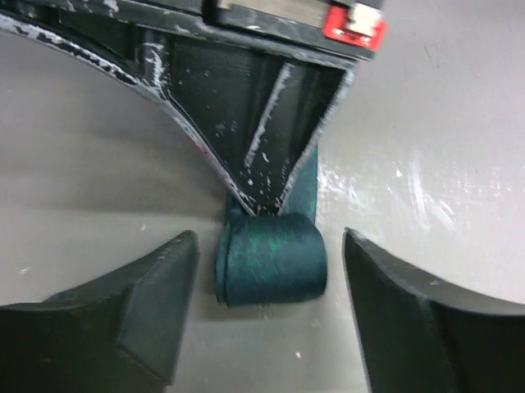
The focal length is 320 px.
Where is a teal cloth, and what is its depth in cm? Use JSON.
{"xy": [271, 261], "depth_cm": 13.0}
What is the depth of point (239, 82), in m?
0.107
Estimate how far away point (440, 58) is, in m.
0.204
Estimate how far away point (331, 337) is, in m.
0.156
